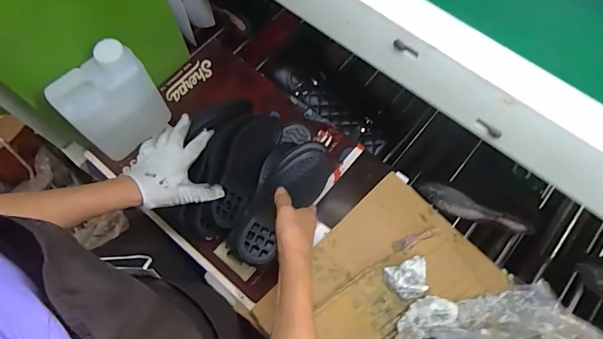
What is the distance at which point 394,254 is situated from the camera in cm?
61.5

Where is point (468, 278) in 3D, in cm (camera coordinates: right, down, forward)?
(26.0, 17.0, 61.3)

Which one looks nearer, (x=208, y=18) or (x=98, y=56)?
(x=98, y=56)

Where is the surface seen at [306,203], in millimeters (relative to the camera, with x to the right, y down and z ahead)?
(7, 53, 603)

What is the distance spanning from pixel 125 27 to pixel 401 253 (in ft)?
1.866

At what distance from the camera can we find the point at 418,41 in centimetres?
38.8

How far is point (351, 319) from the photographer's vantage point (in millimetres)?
579

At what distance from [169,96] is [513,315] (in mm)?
687

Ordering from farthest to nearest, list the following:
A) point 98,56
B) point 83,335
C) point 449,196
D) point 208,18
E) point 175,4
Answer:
point 208,18 → point 175,4 → point 449,196 → point 98,56 → point 83,335

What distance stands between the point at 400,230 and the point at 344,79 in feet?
1.011

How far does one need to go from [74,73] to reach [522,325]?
72.6 cm

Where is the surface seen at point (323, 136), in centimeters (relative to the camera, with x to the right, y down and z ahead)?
(4.0, -6.0, 71.4)

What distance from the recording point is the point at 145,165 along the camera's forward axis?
0.573m

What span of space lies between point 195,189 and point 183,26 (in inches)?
15.69

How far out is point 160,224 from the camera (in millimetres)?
650

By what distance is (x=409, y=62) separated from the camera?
1.359 ft

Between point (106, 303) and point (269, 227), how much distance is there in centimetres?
32.1

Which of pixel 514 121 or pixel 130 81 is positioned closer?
pixel 514 121

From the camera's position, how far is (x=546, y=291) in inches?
22.89

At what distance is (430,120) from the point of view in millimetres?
699

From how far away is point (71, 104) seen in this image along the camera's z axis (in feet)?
1.809

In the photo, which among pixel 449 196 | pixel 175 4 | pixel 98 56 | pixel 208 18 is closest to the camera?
pixel 98 56

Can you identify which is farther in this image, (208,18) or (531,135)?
(208,18)
